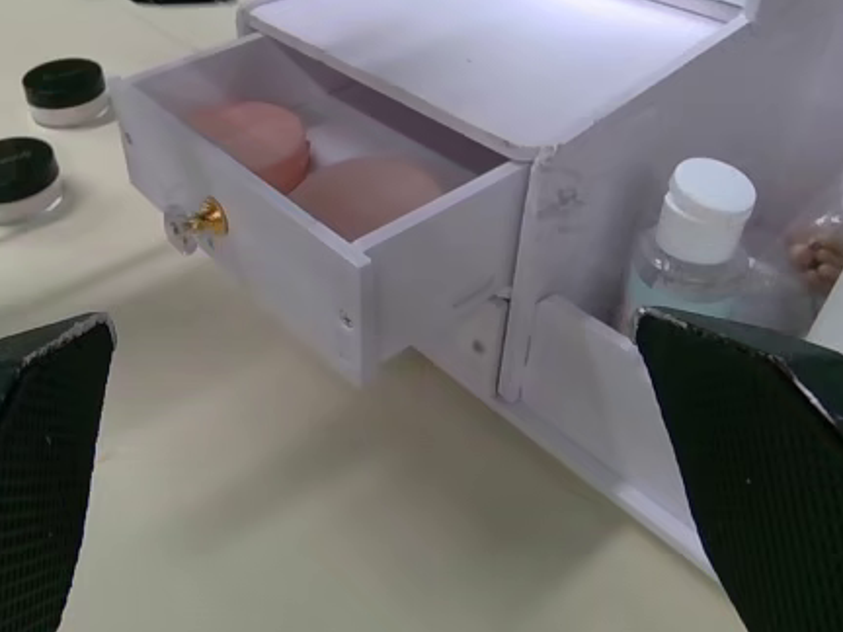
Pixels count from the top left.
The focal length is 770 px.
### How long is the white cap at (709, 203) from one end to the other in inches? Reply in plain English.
I'd put the white cap at (709, 203) at 1.2 inches.

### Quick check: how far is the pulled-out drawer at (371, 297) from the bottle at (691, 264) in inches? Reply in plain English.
~3.8 inches

